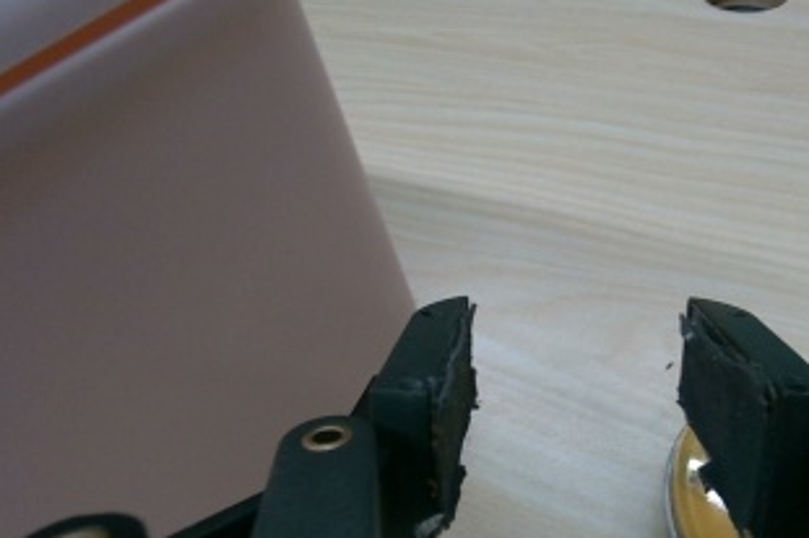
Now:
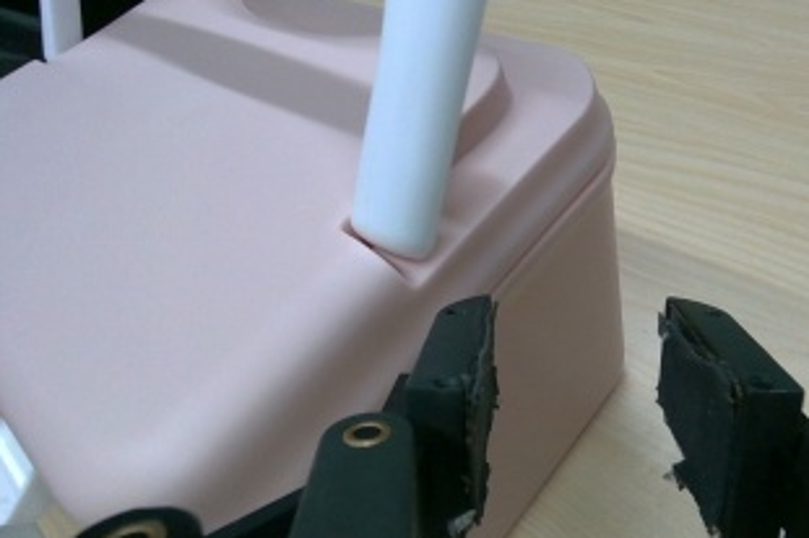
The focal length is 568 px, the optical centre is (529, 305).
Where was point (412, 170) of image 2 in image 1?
out of view
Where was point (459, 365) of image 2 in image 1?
on the gripper
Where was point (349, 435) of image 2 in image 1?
on the gripper
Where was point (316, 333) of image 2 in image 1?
out of view
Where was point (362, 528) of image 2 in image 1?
on the gripper
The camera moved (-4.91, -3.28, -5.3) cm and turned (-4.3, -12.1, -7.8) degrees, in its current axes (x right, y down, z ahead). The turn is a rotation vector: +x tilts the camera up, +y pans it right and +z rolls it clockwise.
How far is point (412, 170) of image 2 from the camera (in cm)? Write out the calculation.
Same point in image 1: out of view, so can't triangulate
Depth by eye ≈ 11.0 cm
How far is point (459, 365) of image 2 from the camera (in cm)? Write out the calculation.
Same point in image 1: it moves with the camera, so can't triangulate
Depth by eye ≈ 7.9 cm
